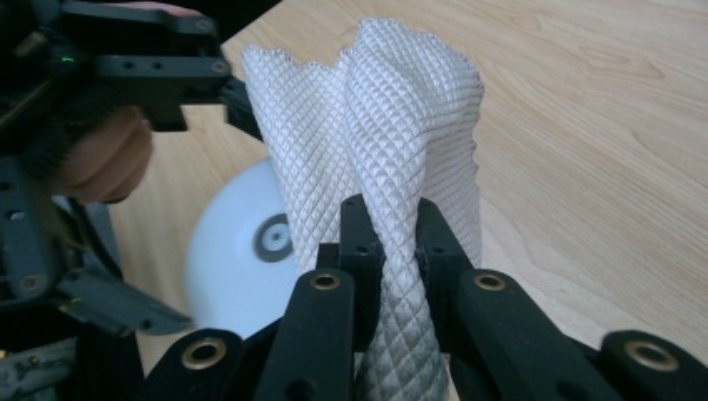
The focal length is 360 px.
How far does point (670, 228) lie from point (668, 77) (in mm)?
115

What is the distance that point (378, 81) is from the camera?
3.79 inches

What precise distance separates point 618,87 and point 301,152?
25.8 centimetres

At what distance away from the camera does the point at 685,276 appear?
183mm

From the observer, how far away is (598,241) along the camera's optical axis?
8.06 inches

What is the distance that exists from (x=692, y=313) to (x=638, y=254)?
3.3cm

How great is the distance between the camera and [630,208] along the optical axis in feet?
0.682

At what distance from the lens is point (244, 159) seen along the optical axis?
345 millimetres

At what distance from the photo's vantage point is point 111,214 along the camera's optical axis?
0.372 meters

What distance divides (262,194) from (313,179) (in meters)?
0.050

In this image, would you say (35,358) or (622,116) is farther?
(35,358)

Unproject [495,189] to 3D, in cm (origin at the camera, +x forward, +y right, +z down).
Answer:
(24.3, 9.5, -0.7)

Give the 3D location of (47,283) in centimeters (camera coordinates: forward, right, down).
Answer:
(10.8, -9.2, 2.5)

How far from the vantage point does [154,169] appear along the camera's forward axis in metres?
0.389

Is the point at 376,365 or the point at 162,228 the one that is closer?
the point at 376,365

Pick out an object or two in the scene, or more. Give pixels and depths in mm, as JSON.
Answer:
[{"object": "bunched white waffle cloth", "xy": [401, 107], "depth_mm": 92}]

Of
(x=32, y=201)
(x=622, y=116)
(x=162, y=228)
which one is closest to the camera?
(x=32, y=201)

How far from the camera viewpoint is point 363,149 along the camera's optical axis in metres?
0.092
